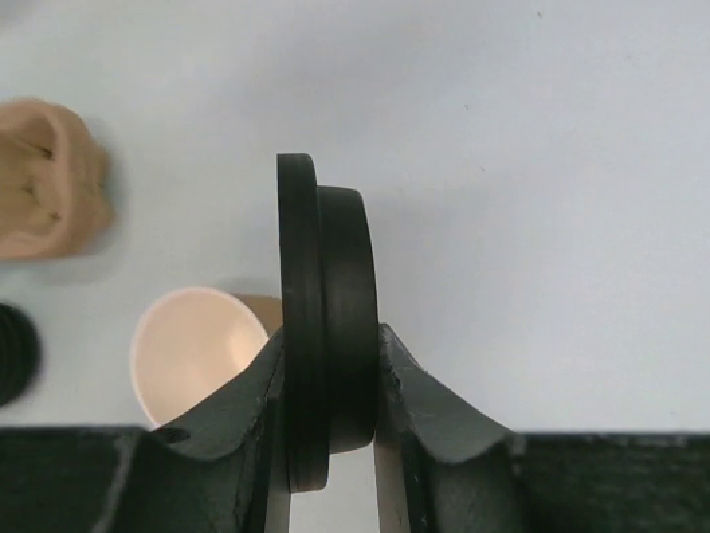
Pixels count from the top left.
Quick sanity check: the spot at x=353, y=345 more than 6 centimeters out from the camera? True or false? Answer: True
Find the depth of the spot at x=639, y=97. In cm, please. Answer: 29.4 centimeters
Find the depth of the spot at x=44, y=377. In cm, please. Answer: 42.0 centimeters
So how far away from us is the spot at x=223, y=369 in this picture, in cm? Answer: 37.2 centimeters
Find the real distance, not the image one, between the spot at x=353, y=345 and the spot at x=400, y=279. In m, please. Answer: 0.224 meters
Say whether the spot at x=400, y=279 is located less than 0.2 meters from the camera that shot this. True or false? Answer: False
